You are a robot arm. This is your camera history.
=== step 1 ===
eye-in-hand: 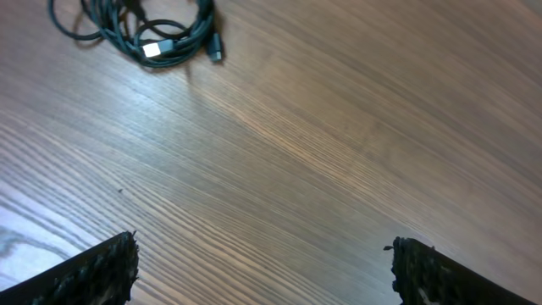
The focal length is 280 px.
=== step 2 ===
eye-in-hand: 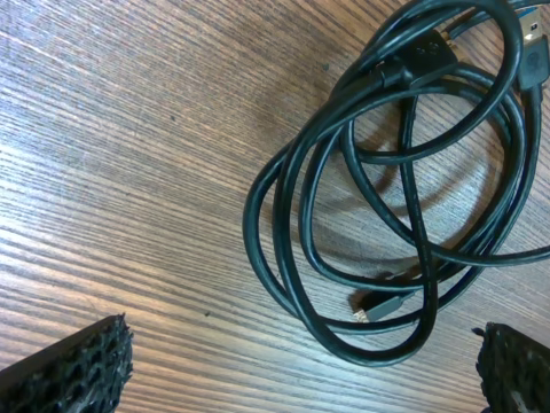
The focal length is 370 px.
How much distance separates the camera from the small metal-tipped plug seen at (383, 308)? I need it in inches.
7.6
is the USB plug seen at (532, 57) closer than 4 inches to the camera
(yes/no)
no
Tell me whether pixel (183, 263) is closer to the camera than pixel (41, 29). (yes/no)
no
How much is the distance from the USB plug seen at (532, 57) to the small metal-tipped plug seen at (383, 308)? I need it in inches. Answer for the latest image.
5.3
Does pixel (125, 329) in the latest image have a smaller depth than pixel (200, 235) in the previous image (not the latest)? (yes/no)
yes
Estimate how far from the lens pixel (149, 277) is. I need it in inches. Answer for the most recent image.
6.7
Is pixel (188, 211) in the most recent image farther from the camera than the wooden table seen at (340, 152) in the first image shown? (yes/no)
no
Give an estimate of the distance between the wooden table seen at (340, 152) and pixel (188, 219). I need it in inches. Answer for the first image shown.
8.0
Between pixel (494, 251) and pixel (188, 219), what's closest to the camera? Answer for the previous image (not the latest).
pixel (188, 219)
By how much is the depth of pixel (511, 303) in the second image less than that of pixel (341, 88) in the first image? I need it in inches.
5.3
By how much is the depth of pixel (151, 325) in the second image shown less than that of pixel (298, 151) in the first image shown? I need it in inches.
6.5
